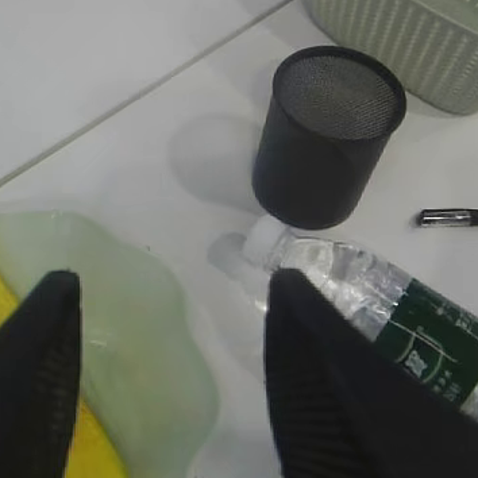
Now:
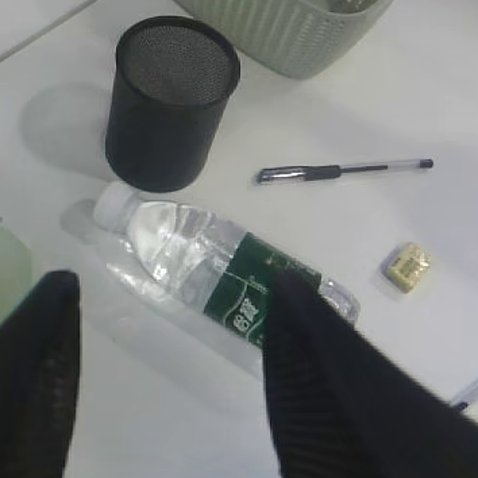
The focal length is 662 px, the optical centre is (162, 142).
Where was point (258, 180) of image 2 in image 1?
[418, 222]
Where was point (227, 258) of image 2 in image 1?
[390, 305]
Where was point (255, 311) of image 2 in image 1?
[424, 365]
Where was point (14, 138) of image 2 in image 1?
[161, 168]
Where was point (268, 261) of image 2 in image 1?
[438, 311]
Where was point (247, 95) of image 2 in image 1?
[405, 131]
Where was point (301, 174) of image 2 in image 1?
[467, 218]
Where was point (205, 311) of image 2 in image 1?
hidden
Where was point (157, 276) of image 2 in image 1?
hidden
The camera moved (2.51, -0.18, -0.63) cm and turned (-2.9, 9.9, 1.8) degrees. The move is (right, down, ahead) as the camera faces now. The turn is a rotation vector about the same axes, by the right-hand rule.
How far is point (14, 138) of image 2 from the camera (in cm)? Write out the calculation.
Match in image 1: (161, 168)
Lens distortion: small
Without the rotation = (161, 168) rotated by (2.9, -9.9, -1.8) degrees = (46, 136)
Disparity in x = 46 - 14 = 32 px
Pixels from centre = 46 - 162 = -116 px
Depth = (focal length * move right - pixels from centre * move ahead) / disparity = (662 * 2.51 - (-116) * (-0.63)) / 32 = (1661.62 - 73.08) / 32 = 1588.54 / 32 = 49.6 cm
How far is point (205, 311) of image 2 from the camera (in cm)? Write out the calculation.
Match in image 1: hidden, so can't triangulate
Depth: about 41.5 cm
